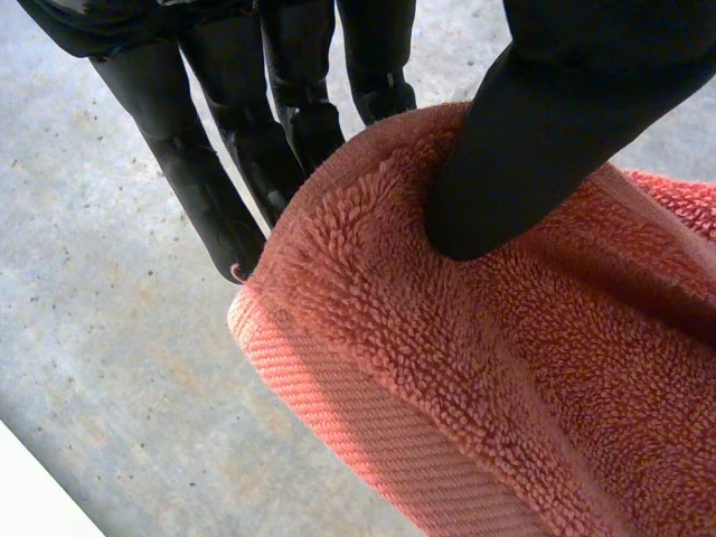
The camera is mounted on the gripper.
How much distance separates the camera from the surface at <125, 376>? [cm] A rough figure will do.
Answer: About 66cm.
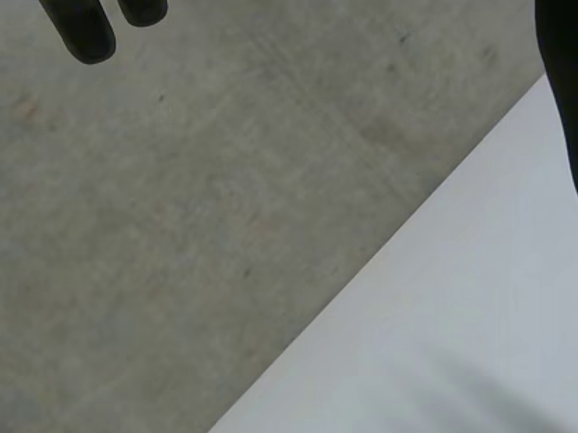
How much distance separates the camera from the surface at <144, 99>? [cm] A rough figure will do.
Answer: About 63cm.
